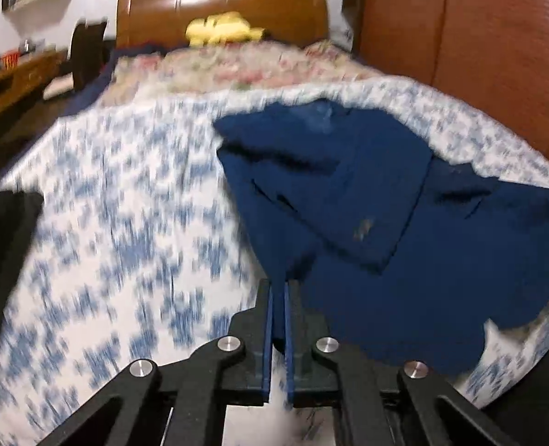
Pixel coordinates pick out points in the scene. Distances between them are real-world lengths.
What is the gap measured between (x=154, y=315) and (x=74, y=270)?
134 millimetres

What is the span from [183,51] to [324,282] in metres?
1.601

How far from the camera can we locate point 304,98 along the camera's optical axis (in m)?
0.762

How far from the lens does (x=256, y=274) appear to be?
0.941ft

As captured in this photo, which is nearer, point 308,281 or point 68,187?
point 308,281

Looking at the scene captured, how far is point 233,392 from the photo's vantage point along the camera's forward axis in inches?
2.67

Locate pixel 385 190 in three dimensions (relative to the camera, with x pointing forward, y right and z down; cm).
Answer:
(40.1, 16.5, -4.9)

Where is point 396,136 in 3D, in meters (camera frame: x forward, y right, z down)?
(0.552, 0.262, -0.186)

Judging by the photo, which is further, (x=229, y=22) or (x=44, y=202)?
(x=229, y=22)

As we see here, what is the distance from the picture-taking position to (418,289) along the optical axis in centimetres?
26.3

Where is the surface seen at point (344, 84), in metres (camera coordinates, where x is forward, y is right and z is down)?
(0.876, 0.240, -0.477)

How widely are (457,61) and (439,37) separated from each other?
0.159m

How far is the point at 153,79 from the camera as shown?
0.999 meters

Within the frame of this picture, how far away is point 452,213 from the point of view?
14.36 inches

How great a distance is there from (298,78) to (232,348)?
3.623 ft

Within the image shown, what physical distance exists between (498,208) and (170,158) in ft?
1.891

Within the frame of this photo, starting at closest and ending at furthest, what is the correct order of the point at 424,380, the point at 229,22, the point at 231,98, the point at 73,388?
the point at 424,380
the point at 73,388
the point at 231,98
the point at 229,22

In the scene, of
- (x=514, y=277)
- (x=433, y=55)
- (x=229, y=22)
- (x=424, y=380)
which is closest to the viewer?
(x=424, y=380)

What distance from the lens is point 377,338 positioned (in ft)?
0.728

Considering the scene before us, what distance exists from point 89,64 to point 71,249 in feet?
4.087

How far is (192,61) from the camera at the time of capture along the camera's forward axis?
4.107 feet

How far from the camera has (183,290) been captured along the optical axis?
0.266 metres

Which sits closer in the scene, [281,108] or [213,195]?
[213,195]
